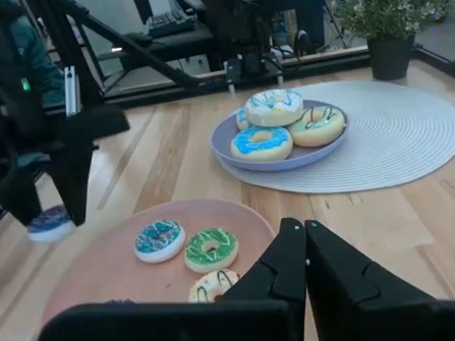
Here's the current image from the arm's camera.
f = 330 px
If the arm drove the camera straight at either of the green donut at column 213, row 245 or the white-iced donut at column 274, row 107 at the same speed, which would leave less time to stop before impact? The green donut.
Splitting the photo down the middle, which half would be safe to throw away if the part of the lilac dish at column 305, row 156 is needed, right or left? Left.
